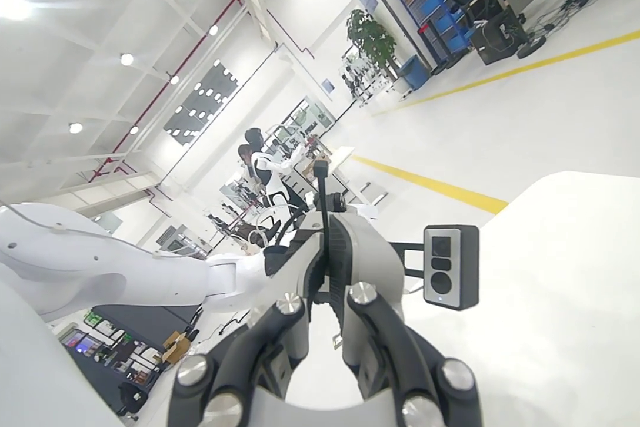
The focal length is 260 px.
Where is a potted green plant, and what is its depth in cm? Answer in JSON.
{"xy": [366, 33], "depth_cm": 466.7}
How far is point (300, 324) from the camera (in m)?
0.086
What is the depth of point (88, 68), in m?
4.451
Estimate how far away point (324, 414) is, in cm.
6.0
